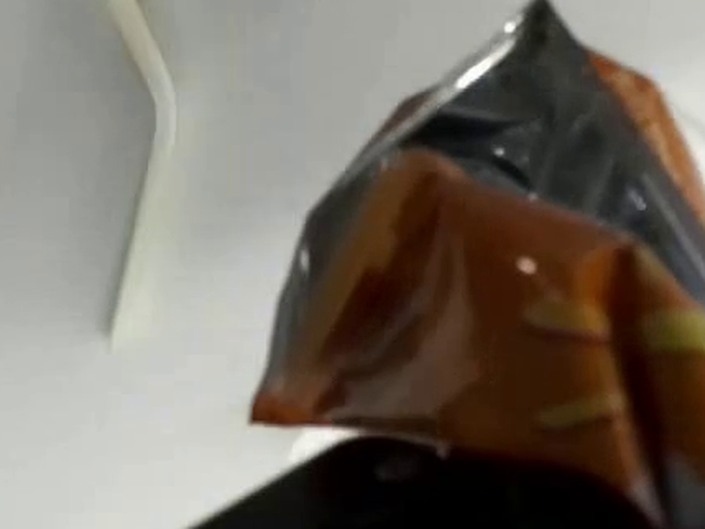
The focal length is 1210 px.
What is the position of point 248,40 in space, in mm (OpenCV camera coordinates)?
(-23, -50, 267)

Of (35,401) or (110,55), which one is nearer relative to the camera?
(110,55)

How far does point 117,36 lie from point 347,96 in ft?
0.175

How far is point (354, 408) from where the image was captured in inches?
5.02

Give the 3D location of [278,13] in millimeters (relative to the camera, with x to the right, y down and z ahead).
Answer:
(-16, -55, 265)

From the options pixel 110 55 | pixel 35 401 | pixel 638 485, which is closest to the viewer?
pixel 638 485

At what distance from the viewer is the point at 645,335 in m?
0.119

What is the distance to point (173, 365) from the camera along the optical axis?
29.5 centimetres

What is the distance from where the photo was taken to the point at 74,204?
28.4 cm

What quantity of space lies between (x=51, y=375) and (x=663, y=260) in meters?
0.207

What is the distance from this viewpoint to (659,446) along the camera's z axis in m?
0.115

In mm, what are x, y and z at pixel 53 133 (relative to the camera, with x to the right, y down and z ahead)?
(-69, -30, 278)

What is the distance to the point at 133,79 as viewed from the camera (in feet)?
0.895

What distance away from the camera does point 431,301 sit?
126mm

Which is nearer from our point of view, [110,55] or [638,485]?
[638,485]

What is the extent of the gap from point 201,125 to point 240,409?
0.072m

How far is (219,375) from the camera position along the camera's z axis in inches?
11.60

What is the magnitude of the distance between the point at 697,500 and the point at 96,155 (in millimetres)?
196

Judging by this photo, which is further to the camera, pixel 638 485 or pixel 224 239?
pixel 224 239

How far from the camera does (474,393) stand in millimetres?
120

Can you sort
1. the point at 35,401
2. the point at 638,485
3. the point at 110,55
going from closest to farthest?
the point at 638,485, the point at 110,55, the point at 35,401

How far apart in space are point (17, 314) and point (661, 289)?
0.680 feet

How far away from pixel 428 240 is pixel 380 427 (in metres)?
0.020
